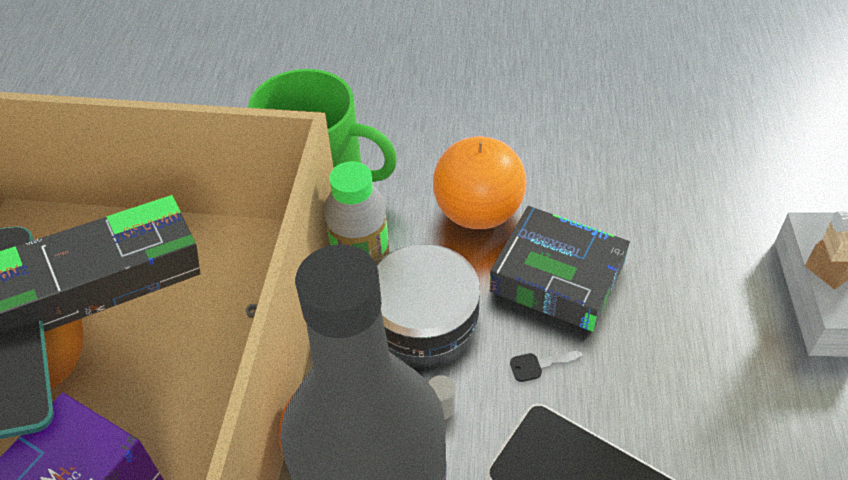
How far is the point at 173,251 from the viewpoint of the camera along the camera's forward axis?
22.52 inches

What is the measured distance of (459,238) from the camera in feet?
2.330

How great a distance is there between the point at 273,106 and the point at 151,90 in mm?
179

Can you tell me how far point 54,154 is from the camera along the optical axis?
695 millimetres

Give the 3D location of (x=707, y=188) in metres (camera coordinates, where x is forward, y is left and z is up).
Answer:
(0.738, -0.241, 0.044)

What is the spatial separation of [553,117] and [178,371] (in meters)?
0.400

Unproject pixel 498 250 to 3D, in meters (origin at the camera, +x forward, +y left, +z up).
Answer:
(0.701, -0.060, -0.008)

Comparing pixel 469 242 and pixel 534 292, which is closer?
pixel 534 292

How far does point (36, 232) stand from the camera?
2.371ft

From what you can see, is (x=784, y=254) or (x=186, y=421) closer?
(x=186, y=421)

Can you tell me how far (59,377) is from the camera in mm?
599

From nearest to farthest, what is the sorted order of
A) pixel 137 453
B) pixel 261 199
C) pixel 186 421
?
pixel 137 453
pixel 186 421
pixel 261 199

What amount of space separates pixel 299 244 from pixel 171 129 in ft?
0.503

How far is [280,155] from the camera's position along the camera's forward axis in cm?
66.4

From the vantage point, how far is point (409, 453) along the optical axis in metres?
0.373

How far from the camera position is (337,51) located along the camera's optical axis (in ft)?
2.847

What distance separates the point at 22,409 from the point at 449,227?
34.7 cm
